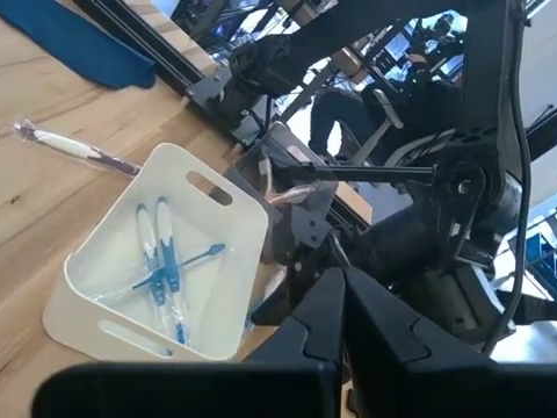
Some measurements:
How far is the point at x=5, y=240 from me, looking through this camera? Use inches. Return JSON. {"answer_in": 12.7}
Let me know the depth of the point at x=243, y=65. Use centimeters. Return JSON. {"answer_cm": 56.9}
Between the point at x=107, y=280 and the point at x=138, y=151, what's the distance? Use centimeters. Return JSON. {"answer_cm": 18.4}
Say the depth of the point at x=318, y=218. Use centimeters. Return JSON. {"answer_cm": 34.9}
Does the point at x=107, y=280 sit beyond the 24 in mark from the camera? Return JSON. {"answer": false}
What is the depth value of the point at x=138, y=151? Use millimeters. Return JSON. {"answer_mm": 478}
